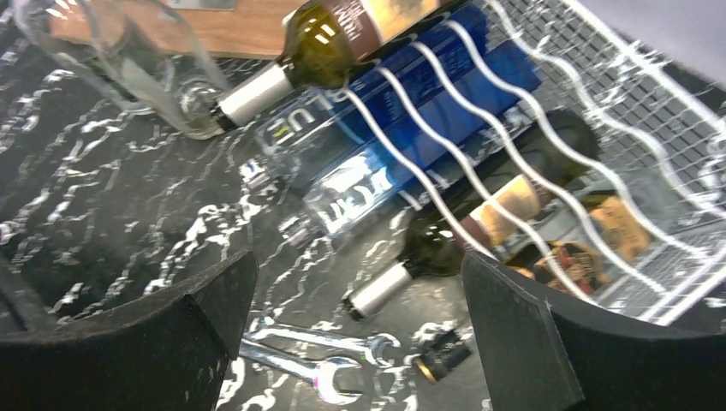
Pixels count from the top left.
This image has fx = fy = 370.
**Picture this frame reflected across its vertical center line. On which side of the black-labelled bottle at pixel 431,254, left or right, does the wrench at pixel 313,372 land?**
right

**If this image were a map with north pointing up, which of the blue bottle at pixel 359,183 or the wine bottle at pixel 339,30 would lie further north?**
the wine bottle

**If you listed the objects in the order a Hebrew reader scans a line, which comes first, the black-labelled bottle at pixel 431,254 or the wrench at pixel 313,372?**
the black-labelled bottle

**If you cropped rows off the bottom of the photo one at a time, which of the black-labelled bottle at pixel 431,254 or the blue bottle at pixel 359,183 would disappear first?**
the black-labelled bottle

